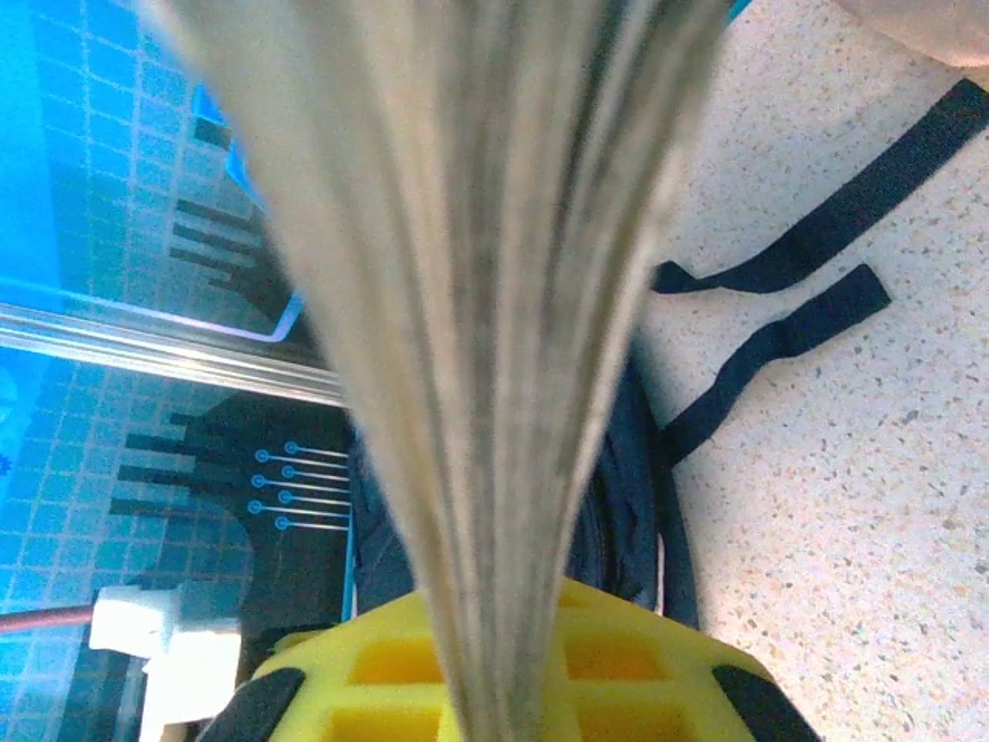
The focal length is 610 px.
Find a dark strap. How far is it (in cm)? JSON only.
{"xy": [856, 297], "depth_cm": 27.6}
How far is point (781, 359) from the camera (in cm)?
30.5
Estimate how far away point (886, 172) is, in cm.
27.5
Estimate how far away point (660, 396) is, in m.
0.37
